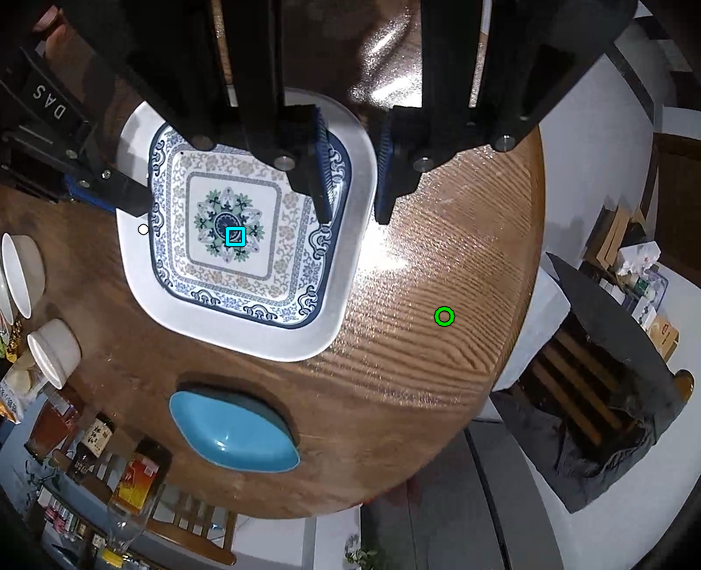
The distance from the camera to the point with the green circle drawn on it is one hundred eighty-seven millimetres.
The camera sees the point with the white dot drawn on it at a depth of one hundred thirty-six millimetres.
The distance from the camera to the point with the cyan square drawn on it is one hundred forty-one millimetres.
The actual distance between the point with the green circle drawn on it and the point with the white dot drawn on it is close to two hundred nineteen millimetres.
